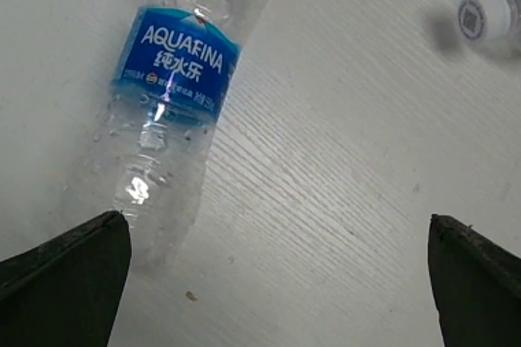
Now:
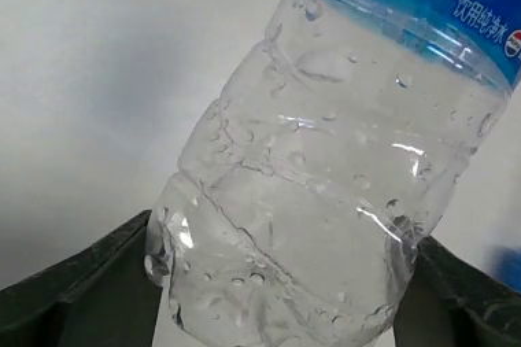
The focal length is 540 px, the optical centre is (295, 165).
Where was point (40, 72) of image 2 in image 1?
hidden
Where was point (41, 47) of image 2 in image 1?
hidden
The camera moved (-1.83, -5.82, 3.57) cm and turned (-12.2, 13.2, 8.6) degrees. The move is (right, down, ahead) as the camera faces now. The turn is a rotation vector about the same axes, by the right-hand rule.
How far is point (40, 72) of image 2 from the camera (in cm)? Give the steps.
Match in image 1: hidden, so can't triangulate
Depth ≈ 24.1 cm
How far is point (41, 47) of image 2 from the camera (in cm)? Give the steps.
Match in image 1: hidden, so can't triangulate
Depth ≈ 24.0 cm
